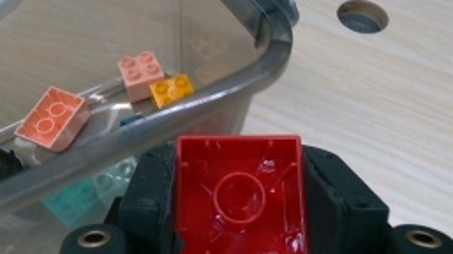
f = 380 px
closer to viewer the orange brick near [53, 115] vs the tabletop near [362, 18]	orange brick
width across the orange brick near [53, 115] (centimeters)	3.9
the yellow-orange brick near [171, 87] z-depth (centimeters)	30.4
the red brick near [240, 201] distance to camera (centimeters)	9.8
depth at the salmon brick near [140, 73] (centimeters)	30.9
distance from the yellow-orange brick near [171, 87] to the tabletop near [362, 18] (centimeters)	22.5
